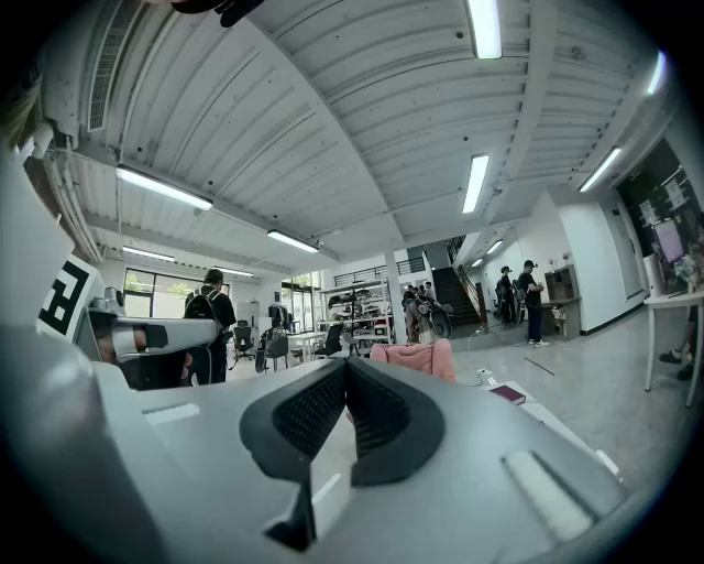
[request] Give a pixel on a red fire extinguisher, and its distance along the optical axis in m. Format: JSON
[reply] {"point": null, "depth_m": null}
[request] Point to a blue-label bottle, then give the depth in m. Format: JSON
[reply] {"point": null, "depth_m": null}
